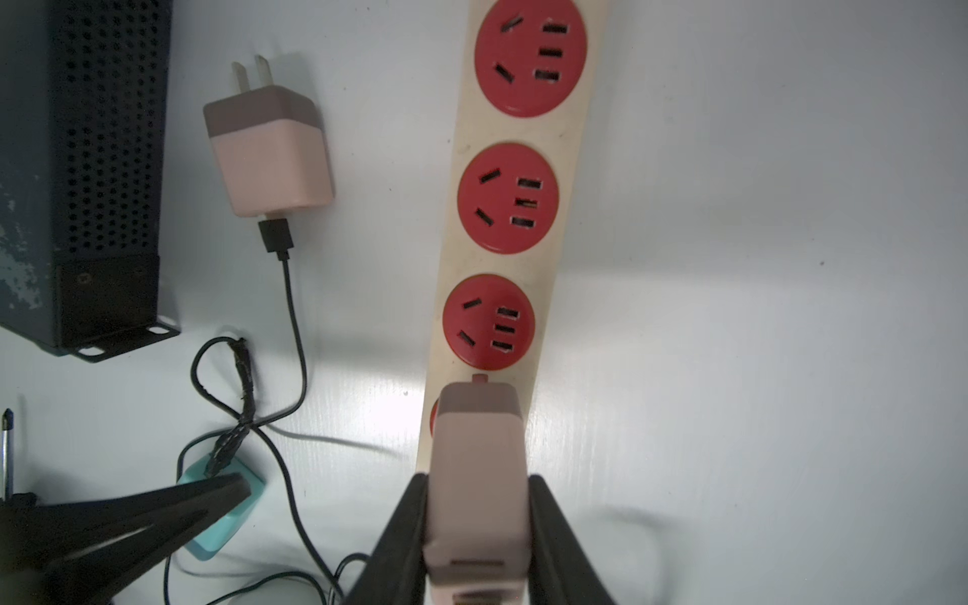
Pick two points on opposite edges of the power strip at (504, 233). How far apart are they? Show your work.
True size: about 4.5 cm
Edges: (445, 226), (562, 241)
Size in the image = sqrt((562 - 445)^2 + (241 - 226)^2) = 118 px
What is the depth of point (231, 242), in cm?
18.6
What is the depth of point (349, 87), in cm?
15.7
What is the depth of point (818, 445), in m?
0.149
